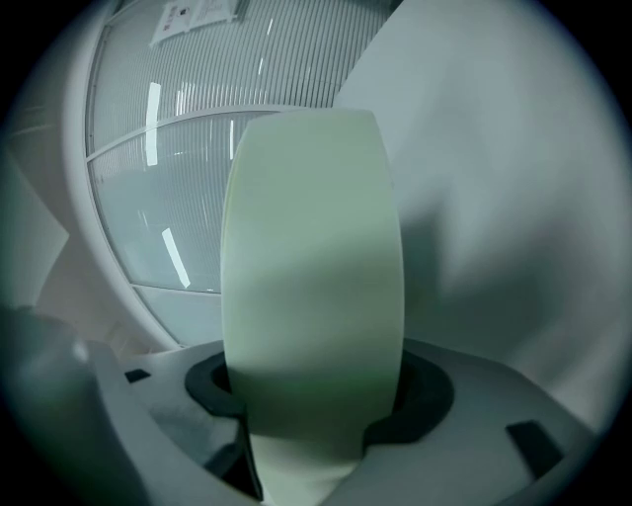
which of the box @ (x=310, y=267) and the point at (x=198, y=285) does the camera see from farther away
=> The point at (x=198, y=285) is farther.
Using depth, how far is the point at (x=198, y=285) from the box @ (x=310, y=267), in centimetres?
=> ~117.6cm
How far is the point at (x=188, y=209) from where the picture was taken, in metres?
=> The depth is 0.603m.
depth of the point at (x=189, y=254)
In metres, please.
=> It's 0.744m away.
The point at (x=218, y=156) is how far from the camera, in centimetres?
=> I'd say 50.7cm.
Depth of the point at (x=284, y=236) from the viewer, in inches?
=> The camera is 2.3in from the point at (x=284, y=236).
